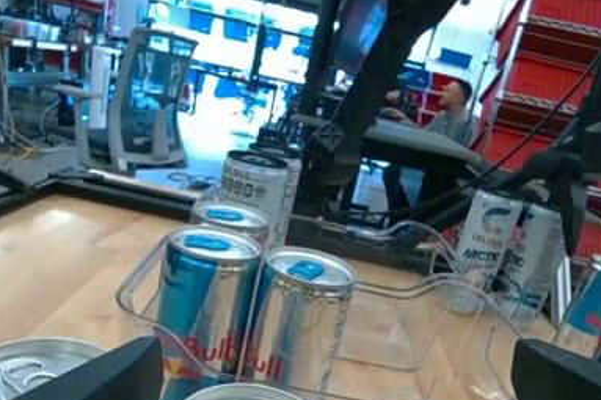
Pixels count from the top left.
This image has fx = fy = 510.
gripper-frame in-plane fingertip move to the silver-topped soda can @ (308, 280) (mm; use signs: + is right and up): [-7, -42]
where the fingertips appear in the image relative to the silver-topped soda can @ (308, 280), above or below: below
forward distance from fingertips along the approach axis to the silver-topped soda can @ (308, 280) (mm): 160
